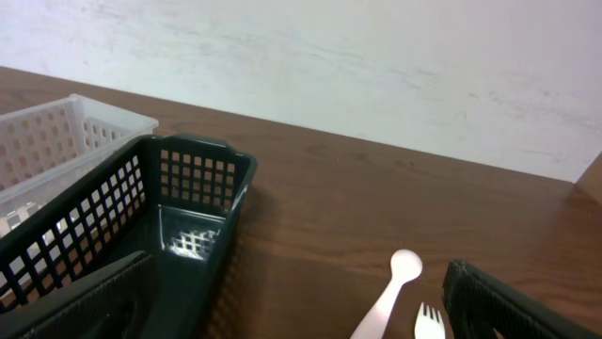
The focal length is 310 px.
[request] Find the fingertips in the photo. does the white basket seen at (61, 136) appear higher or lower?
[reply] higher
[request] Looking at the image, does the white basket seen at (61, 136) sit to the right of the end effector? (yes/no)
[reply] no
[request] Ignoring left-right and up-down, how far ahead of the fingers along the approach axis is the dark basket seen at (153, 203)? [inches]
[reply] 8.9 inches
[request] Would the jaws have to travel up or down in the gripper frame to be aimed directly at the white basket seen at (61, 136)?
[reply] down
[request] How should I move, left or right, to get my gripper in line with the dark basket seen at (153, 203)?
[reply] left
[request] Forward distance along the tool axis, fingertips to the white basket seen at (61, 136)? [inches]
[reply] 10.1 inches
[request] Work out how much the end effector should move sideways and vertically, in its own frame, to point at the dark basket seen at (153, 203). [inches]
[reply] left: 6.6 inches / down: 4.3 inches
